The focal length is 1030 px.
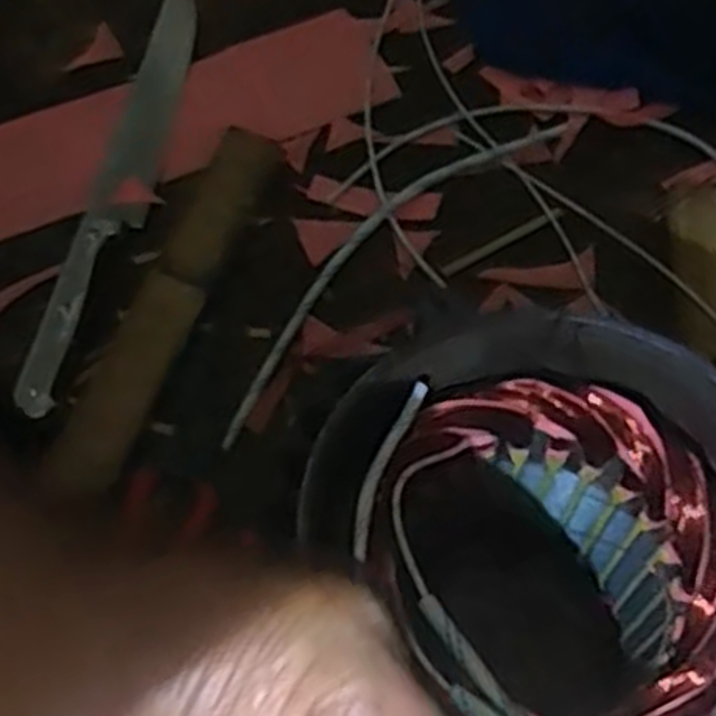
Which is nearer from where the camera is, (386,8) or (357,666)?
(357,666)

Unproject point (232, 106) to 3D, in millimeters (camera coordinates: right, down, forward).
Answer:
(-67, -134, 543)

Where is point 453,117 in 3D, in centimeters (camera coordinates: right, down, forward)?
(5.1, -12.8, 54.8)

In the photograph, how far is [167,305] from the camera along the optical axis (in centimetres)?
48.4

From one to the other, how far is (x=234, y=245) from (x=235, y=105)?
0.088 metres

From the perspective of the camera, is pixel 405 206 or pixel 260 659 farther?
pixel 405 206

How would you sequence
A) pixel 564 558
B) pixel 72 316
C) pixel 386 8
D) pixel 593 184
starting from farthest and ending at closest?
pixel 386 8, pixel 593 184, pixel 72 316, pixel 564 558

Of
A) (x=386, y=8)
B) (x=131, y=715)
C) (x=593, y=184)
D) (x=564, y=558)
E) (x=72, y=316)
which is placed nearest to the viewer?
(x=131, y=715)

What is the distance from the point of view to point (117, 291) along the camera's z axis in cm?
49.1

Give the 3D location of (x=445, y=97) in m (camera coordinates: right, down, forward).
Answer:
(0.047, -0.140, 0.554)

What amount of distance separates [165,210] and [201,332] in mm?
78

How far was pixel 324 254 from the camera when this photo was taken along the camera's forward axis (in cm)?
50.8

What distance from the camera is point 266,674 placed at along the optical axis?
0.161 m

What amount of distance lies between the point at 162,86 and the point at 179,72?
1.5 centimetres

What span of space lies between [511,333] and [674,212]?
0.747 ft

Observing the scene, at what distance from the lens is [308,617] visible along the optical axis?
164mm

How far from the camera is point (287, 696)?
160 millimetres

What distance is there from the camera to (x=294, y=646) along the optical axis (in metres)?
0.162

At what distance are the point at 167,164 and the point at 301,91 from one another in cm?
8.5

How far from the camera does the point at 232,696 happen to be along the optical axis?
6.28 inches

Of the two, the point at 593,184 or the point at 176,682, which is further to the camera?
the point at 593,184

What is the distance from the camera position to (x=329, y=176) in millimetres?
527

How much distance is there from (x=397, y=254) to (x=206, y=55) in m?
0.169
